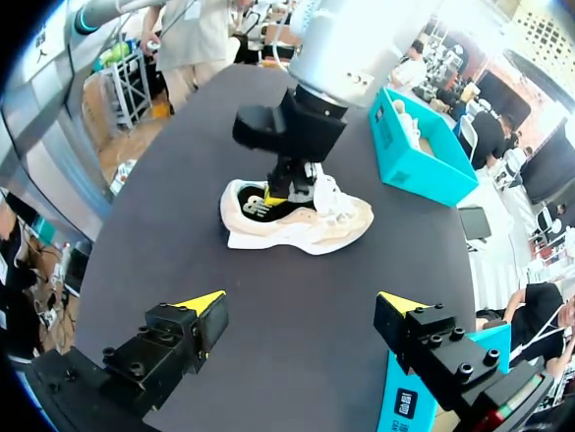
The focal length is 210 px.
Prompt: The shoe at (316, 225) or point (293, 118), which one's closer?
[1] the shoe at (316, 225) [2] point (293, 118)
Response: 2

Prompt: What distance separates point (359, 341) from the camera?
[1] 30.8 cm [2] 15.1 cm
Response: 1

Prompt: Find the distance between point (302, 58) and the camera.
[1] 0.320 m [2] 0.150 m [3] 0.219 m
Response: 2

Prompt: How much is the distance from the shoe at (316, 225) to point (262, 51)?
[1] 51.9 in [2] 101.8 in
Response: 2

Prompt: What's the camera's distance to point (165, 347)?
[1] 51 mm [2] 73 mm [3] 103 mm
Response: 1

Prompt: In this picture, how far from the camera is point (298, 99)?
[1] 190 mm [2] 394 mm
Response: 1

